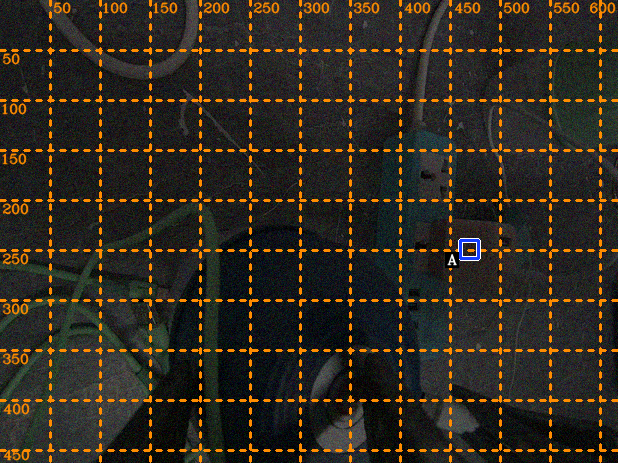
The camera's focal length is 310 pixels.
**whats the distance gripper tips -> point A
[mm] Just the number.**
164

